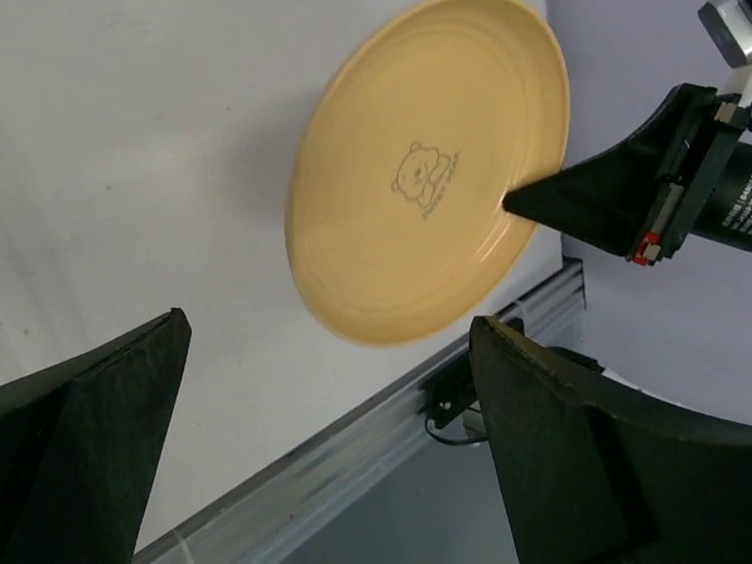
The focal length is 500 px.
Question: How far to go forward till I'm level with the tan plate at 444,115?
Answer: 0.162 metres

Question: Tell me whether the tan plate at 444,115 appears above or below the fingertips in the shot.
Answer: Above

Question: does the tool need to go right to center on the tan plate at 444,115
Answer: Yes

